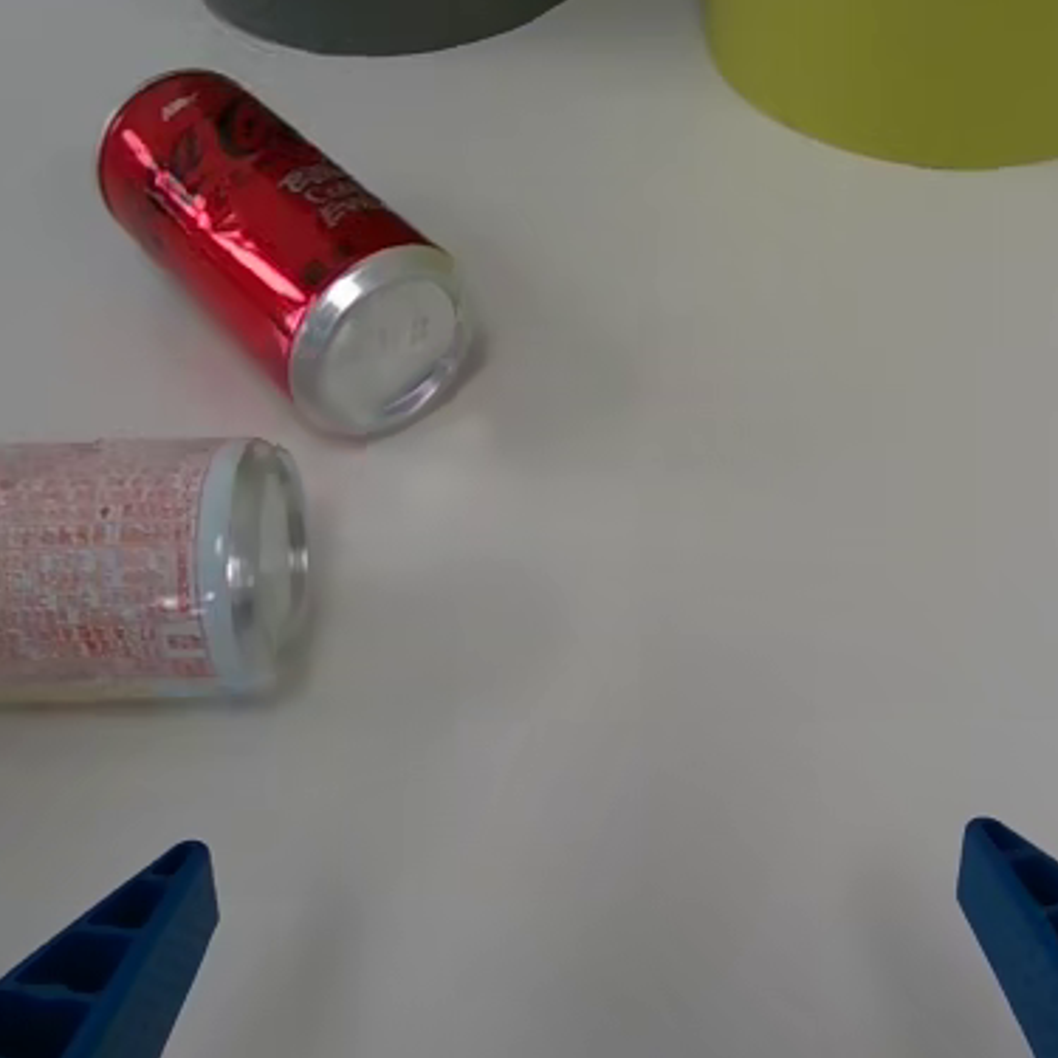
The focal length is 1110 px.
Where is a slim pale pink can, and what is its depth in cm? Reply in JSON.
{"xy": [111, 568], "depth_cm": 20.2}
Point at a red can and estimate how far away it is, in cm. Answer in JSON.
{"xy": [354, 317], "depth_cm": 24.7}
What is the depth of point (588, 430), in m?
0.287
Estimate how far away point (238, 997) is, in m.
0.206
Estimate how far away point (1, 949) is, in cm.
21.1
